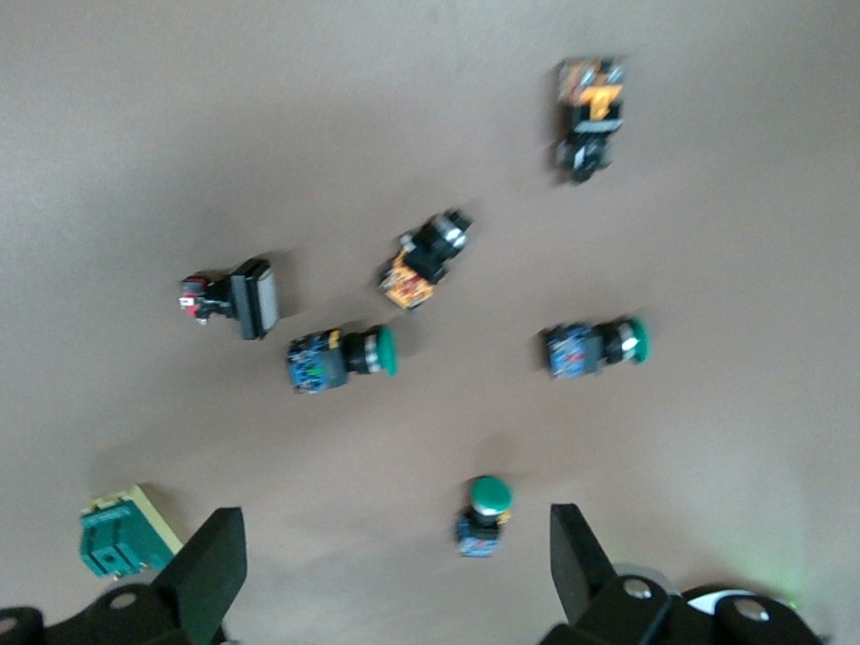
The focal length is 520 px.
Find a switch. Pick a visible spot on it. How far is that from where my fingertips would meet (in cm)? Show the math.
Where the fingertips would meet: pixel (398, 513), depth ≈ 16.4 cm
Switch: pixel (122, 532), depth ≈ 42.1 cm
Forward = object depth − fingertip depth = 42.1 − 16.4 = 25.7 cm
Right of the fingertips ≈ -24.3 cm
Down from the fingertips ≈ 11.1 cm
Total distance = √(forward² + right² + down²) = √(25.7² + (-24.3)² + 11.1²) = 37.1 cm
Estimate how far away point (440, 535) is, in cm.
51.7
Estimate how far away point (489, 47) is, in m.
0.329
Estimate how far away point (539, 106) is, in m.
0.348
